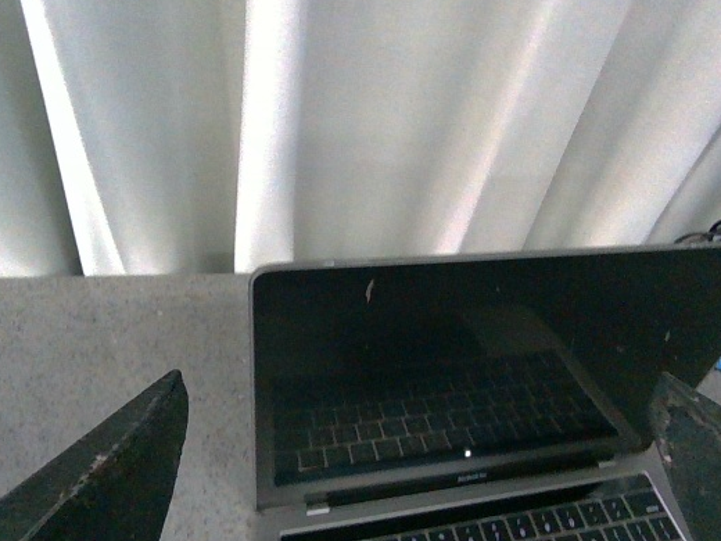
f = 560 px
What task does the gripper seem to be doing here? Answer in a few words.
Opening or closing a laptop

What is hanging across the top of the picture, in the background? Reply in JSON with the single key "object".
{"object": "curtain"}

Say the depth of the white curtain at (x=376, y=89).
It's 43.2 centimeters away.

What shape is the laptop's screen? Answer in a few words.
Rectangular with rounded corners

Is pixel (x=250, y=203) less than 80 centimeters from the camera? Yes or no?
Yes

In terms of distance to the camera, which is greater: pixel (x=675, y=224) or pixel (x=204, y=495)?
Pixel (x=675, y=224).

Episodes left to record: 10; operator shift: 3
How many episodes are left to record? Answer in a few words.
10 episodes

what is distance of pixel (x=47, y=322) to the camera
Somewhere near 44.9 centimeters.

